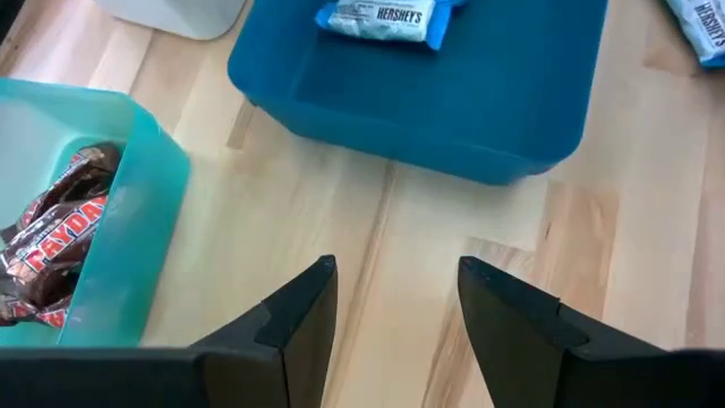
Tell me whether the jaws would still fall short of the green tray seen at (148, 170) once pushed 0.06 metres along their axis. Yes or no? yes
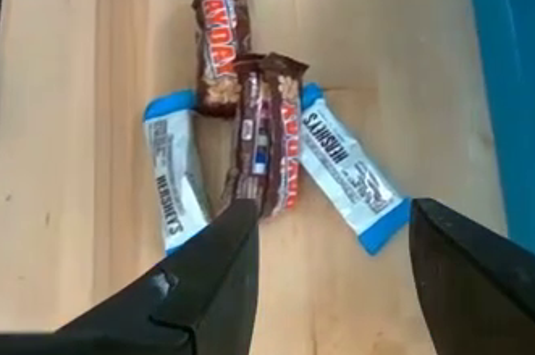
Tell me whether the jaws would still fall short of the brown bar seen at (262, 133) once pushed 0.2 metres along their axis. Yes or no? no
